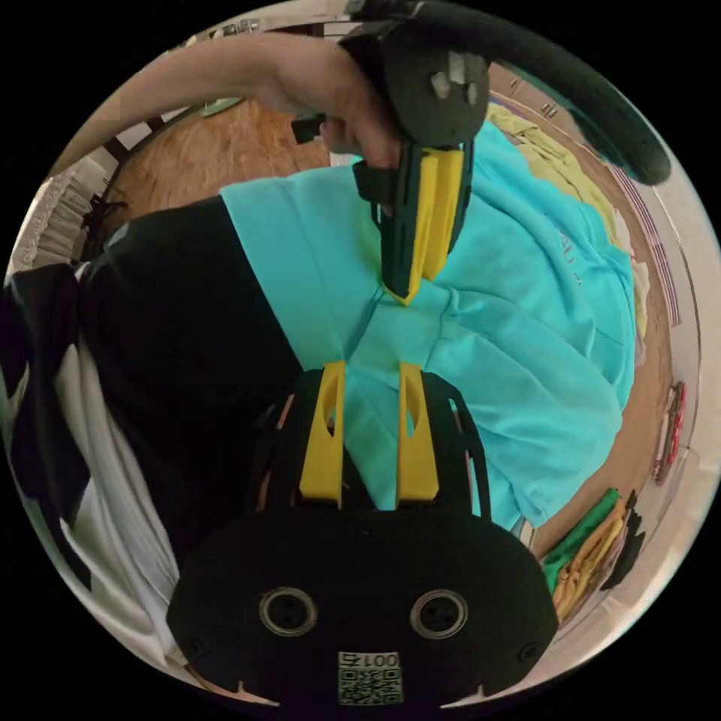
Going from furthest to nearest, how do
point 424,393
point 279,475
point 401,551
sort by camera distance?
1. point 424,393
2. point 279,475
3. point 401,551

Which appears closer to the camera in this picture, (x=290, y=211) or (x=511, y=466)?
(x=290, y=211)

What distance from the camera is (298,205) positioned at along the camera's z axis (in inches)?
5.31

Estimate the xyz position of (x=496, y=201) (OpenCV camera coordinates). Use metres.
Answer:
(0.143, -0.175, 0.156)

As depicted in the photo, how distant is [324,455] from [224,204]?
0.645ft

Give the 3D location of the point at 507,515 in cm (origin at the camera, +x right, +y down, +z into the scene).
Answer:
(17.6, 18.1, 17.9)

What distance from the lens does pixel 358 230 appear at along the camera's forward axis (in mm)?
148

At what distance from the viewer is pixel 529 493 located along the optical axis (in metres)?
0.163

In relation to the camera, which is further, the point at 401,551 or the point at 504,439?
the point at 504,439

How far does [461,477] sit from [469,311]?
0.152 meters

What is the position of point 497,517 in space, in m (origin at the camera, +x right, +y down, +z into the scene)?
(0.158, 0.176, 0.176)

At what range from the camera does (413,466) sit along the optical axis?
0.066 metres

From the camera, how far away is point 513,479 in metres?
0.168

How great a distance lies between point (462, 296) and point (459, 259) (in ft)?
0.125

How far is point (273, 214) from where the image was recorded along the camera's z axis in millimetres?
129

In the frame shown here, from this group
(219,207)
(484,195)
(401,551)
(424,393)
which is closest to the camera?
(401,551)

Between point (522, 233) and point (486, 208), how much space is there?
0.166ft

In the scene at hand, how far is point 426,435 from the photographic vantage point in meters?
0.076

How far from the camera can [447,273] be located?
0.565 ft

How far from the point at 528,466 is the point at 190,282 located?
339mm

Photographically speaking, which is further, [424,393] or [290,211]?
[290,211]

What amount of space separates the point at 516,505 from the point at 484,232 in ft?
1.019

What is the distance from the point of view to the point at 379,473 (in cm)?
15.7
